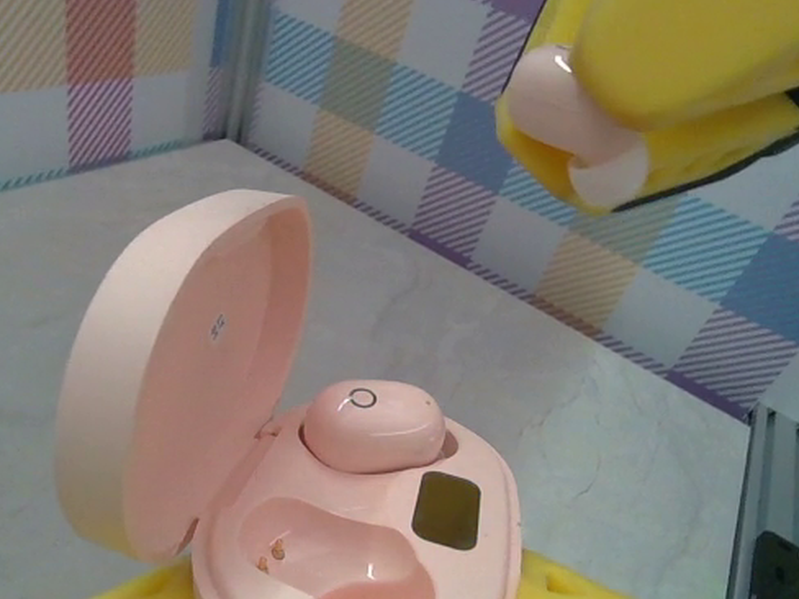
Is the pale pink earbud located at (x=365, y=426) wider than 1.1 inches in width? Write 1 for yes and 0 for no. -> 0
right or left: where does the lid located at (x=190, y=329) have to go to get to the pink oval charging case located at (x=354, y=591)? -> right
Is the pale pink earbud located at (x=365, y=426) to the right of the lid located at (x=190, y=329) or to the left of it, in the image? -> right
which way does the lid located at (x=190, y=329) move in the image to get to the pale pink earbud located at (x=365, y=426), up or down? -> down
